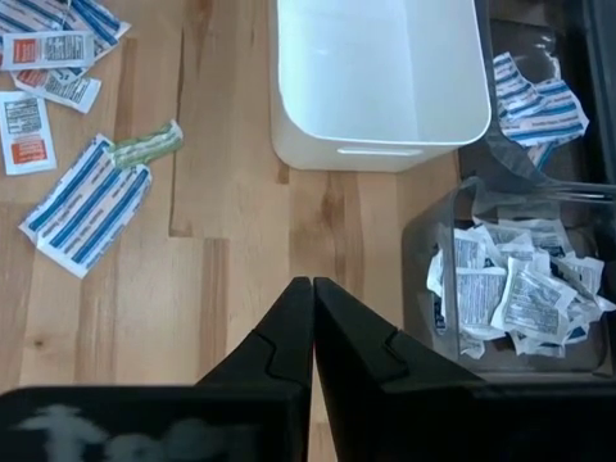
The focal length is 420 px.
If you covered the left half of this photo with your hand, would most of the blue-striped packet at pixel 76,222 still be visible?
no

If the image were rotated 180 degrees in its own plane, which side of the white packet at pixel 28,149 would the green-printed packet at pixel 136,152 be on, right or left?
left

If the green-printed packet at pixel 136,152 is tapped gently on its right side as the camera sees it, so it shifts a bit, are the white packet at pixel 28,149 and the green-printed packet at pixel 136,152 further apart or closer together afterwards?
closer together

If the picture loses rows of pixels from its top, does the blue-striped packet at pixel 76,222 outlast the green-printed packet at pixel 136,152?
yes

If you read the image row by row starting at the top edge, which of the blue-striped packet at pixel 76,222 or the white packet at pixel 28,149 comes up first?
the white packet

